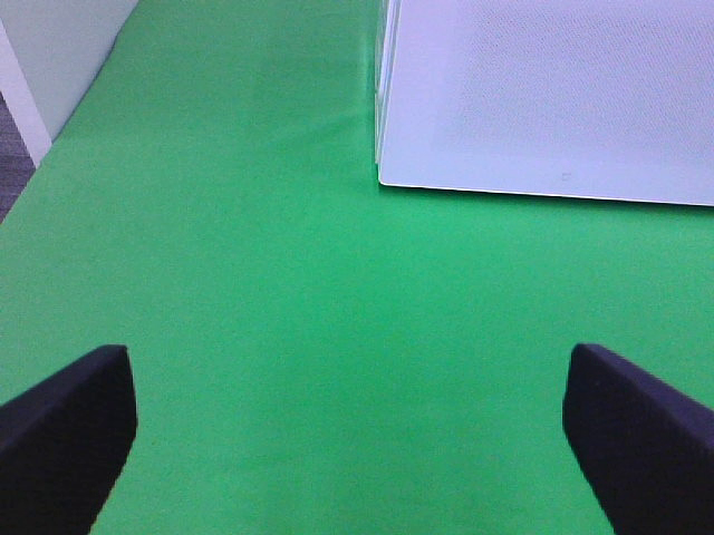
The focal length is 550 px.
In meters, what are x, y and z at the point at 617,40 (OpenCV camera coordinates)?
(0.185, -0.143, 0.393)

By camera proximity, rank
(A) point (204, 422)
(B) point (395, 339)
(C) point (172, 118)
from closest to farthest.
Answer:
(A) point (204, 422), (B) point (395, 339), (C) point (172, 118)

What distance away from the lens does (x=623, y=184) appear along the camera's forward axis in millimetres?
480

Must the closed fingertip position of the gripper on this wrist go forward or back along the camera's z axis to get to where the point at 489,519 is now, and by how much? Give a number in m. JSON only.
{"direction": "forward", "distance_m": 0.203}

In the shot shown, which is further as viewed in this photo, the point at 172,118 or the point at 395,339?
the point at 172,118

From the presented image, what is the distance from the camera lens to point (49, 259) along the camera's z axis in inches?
17.40

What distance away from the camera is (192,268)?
43.9cm

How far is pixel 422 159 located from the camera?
1.544 feet

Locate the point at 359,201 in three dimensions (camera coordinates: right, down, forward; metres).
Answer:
(0.004, -0.038, 0.491)

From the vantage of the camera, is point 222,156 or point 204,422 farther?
point 222,156

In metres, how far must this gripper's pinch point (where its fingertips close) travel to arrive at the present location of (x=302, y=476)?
0.245

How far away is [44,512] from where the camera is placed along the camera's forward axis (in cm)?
8.7

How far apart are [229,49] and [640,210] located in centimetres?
47.2

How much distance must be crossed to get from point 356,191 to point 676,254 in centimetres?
27.3

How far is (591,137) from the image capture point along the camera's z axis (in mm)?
448

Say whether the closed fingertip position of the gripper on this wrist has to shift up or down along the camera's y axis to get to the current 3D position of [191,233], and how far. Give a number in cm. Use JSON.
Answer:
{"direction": "up", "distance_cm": 4.0}

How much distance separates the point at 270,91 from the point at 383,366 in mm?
344

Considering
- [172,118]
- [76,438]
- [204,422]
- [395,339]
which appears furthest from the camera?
[172,118]

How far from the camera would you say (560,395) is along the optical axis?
14.77 inches

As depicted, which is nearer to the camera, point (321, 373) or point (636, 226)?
point (321, 373)

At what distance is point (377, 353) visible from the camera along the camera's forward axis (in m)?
0.392

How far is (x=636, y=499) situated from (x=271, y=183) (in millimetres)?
437

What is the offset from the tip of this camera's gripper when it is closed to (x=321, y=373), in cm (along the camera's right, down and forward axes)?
(-2.3, 5.9, 26.1)

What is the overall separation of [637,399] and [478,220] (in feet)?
1.281

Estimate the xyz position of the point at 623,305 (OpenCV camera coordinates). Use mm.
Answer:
(204, 48, 423)

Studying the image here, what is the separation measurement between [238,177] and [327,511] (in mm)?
298

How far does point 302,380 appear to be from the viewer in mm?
378
